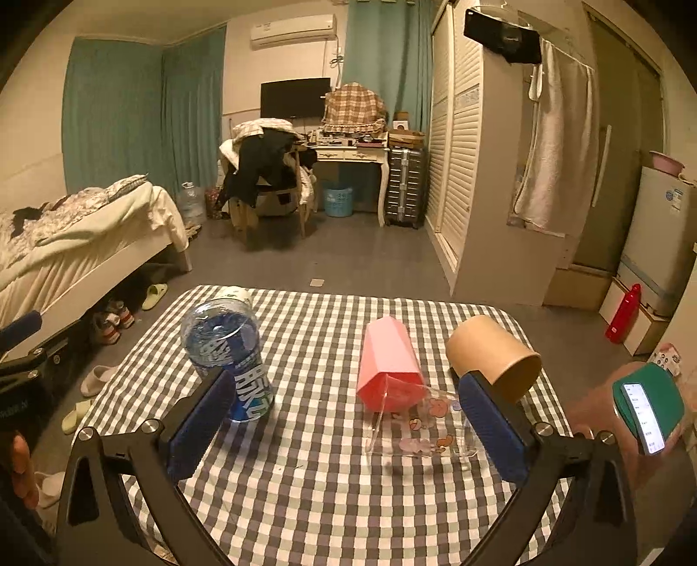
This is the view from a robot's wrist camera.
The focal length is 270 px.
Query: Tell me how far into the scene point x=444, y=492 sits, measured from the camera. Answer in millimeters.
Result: 176 millimeters
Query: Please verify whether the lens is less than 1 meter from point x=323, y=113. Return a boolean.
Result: false
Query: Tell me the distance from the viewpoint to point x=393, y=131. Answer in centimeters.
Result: 204.1 centimeters
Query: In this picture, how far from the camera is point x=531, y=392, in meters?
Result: 0.263 meters
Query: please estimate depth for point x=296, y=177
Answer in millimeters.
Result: 1779 millimeters
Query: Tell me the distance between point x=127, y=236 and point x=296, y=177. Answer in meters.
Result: 1.206 meters
